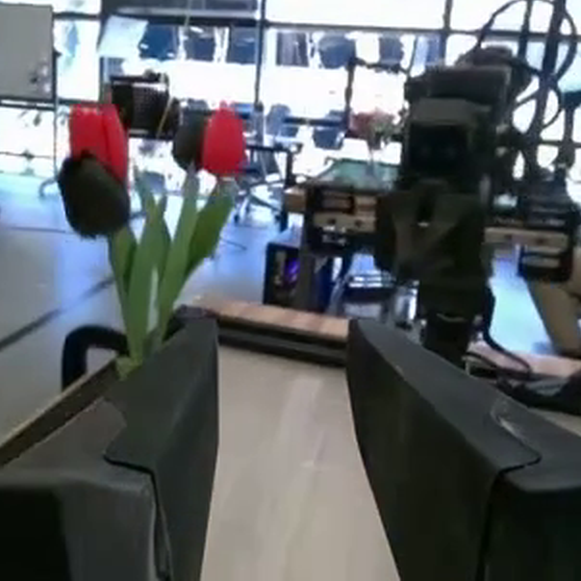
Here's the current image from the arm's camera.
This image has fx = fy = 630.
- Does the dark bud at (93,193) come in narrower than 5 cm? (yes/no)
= Yes
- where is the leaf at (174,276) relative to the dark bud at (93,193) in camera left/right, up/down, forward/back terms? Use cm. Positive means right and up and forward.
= [2.9, -4.8, 13.3]
